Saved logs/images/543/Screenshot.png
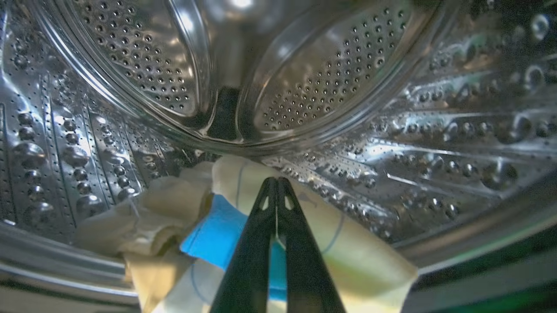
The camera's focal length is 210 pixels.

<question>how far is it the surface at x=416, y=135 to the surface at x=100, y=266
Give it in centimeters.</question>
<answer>32.3</answer>
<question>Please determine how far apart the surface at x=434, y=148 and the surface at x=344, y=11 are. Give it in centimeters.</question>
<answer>19.1</answer>
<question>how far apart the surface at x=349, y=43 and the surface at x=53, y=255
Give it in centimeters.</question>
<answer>34.7</answer>
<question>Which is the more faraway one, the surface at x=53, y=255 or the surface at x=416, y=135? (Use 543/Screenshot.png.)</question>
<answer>surface at x=416, y=135</answer>
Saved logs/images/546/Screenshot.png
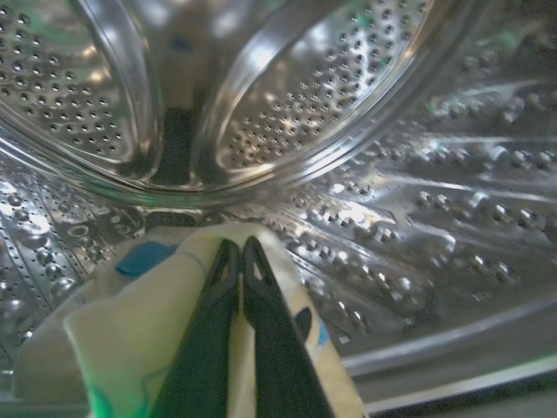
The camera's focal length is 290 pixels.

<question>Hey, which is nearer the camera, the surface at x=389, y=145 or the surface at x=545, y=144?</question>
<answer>surface at x=545, y=144</answer>
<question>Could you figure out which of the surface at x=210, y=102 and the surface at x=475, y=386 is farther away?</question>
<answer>surface at x=210, y=102</answer>
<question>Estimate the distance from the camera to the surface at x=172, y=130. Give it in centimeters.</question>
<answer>29.8</answer>
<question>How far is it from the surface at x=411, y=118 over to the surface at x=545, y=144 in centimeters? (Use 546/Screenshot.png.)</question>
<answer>10.4</answer>
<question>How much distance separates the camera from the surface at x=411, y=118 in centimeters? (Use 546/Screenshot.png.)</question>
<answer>28.6</answer>
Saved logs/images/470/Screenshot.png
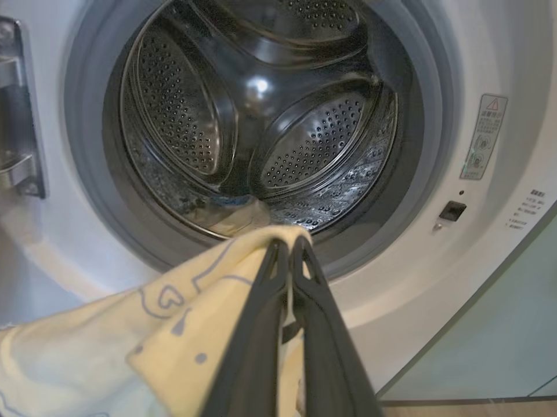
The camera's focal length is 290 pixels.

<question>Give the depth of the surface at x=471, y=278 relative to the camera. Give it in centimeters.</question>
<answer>33.6</answer>
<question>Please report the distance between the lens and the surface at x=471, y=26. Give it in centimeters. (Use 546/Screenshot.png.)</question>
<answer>23.8</answer>
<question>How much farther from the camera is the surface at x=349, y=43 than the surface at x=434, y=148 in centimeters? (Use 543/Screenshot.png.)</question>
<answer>4.6</answer>
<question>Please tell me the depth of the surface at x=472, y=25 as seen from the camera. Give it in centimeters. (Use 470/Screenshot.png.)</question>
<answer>19.7</answer>
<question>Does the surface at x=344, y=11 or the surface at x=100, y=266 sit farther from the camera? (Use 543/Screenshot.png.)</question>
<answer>surface at x=344, y=11</answer>
